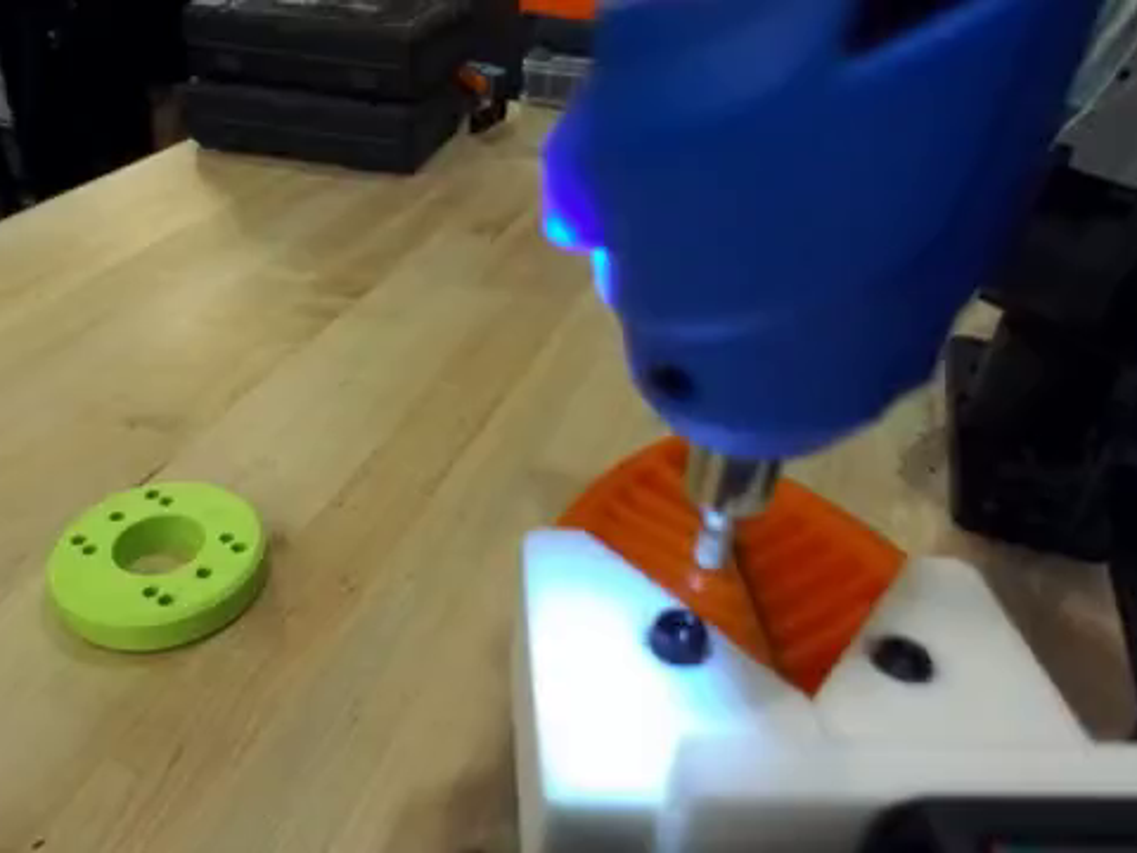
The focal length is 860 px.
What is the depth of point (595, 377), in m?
0.53
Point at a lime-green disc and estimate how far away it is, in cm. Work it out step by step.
Location: (155, 560)
Edges: (51, 574), (261, 560)
Size in the image = √((261 - 51)² + (574 - 560)²) = 210 px
Real size ≈ 8.5 cm
Depth = focal length × real size / size in the image = 860 × 8.5 / 210 = 34.8 cm
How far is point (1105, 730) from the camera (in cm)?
33.7
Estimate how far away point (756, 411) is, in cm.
8.7
